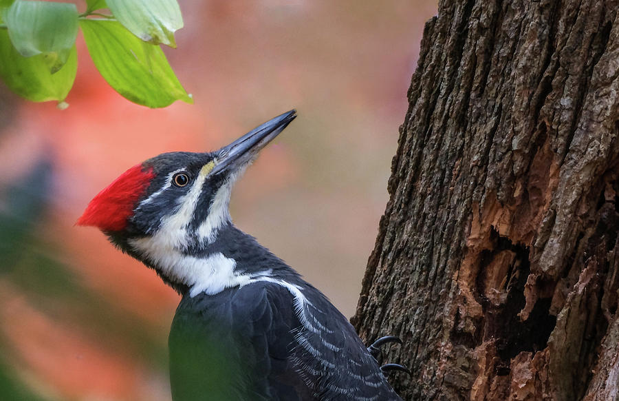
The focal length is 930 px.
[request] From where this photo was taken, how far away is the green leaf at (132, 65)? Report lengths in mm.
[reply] 443
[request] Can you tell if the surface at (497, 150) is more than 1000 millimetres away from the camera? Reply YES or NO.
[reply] NO
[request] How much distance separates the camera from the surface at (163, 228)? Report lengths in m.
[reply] 0.632
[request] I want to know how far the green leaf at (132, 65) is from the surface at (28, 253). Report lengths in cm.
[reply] 17.7
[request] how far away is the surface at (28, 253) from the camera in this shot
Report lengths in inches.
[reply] 11.3
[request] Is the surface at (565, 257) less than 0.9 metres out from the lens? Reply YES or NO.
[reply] YES
